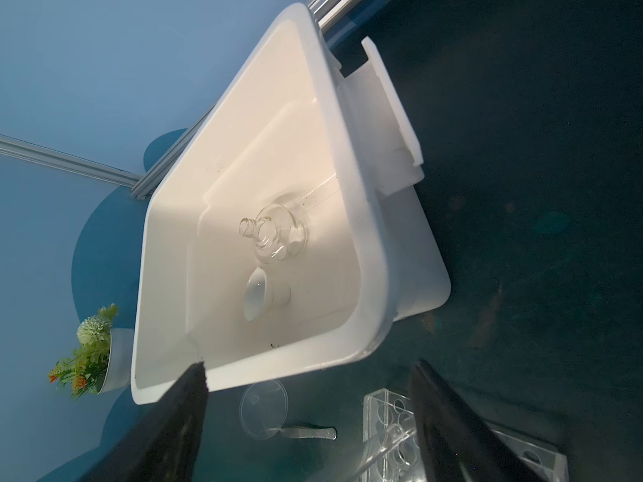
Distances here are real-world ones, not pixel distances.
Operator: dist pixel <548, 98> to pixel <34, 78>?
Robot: 0.766 m
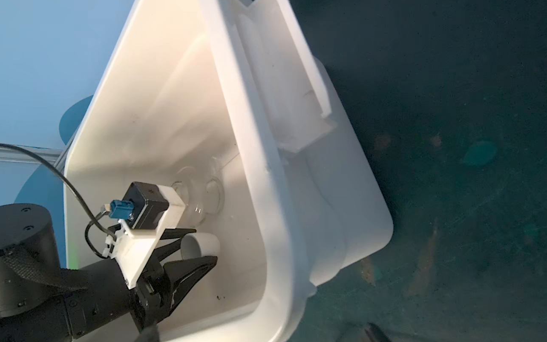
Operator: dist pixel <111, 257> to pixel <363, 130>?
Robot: 0.264 m
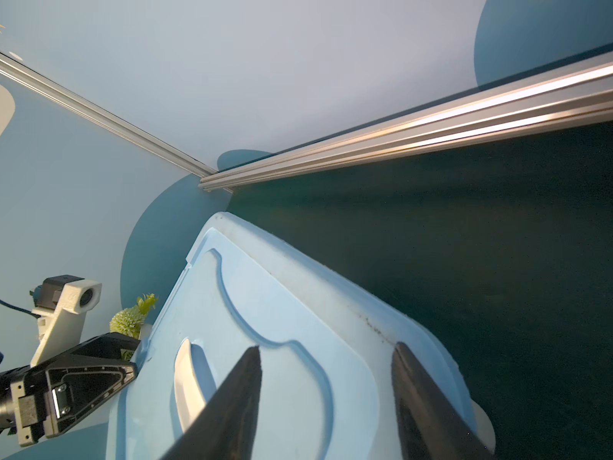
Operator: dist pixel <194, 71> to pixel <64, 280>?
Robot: 0.305 m
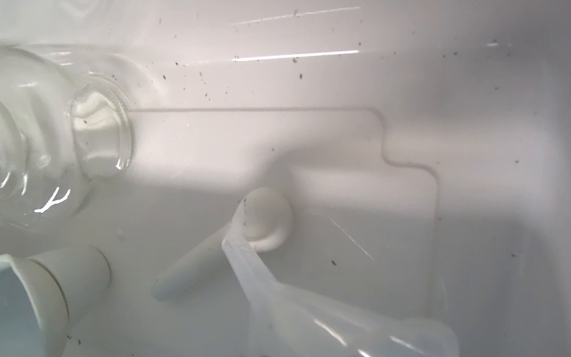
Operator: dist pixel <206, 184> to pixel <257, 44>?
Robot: 0.066 m
